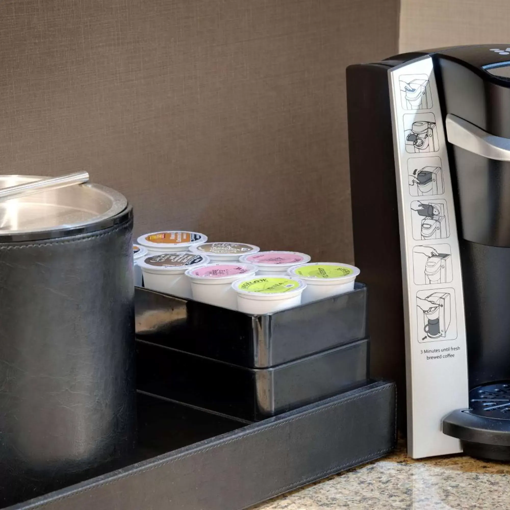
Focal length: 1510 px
How far is the k-cup holder tray located at (251, 382) located from the k-cup pod located at (267, 293)?
6.3 cm.

the k-cup pod located at (267, 293) further than 50 cm from cam
(Y/N)
Y.

Camera distance of point (495, 201)?
105.5 cm.

distance point (391, 217) and point (219, 288)
13.9 cm.

is the camera less than 300 cm away from the keurig coffee maker located at (494, 249)
(Y/N)
Y.

